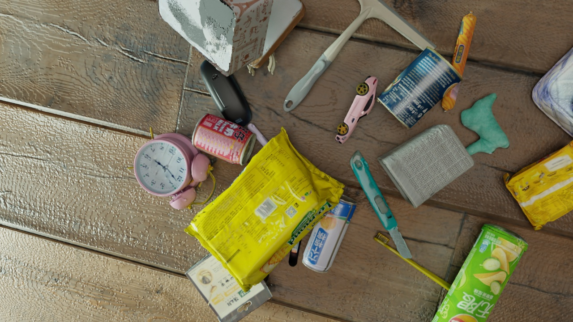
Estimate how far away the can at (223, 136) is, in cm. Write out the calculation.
Endpoints: (195, 126), (252, 150)
Real size ≈ 10.8 cm
Size in pixels = √((252 − 195)² + (150 − 126)²) = 62 px
Focal length ≈ 410 px
Depth = focal length × real size / size in pixels = 410 × 10.8 / 62 = 71.4 cm
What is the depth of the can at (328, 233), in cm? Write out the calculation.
Endpoints: (344, 195), (312, 270)
Real size ≈ 14.2 cm
Size in pixels = √((344 − 312)² + (270 − 195)²) = 82 px
Depth = focal length × real size / size in pixels = 410 × 14.2 / 82 = 71.0 cm
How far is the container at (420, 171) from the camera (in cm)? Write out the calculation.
Endpoints: (394, 184), (459, 140)
Real size ≈ 12.8 cm
Size in pixels = √((459 − 394)² + (184 − 140)²) = 78 px
Depth = focal length × real size / size in pixels = 410 × 12.8 / 78 = 67.3 cm
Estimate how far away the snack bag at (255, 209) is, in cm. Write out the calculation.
Endpoints: (312, 163), (217, 259)
Real size ≈ 22.4 cm
Size in pixels = √((312 − 217)² + (259 − 163)²) = 135 px
Depth = focal length × real size / size in pixels = 410 × 22.4 / 135 = 68.0 cm
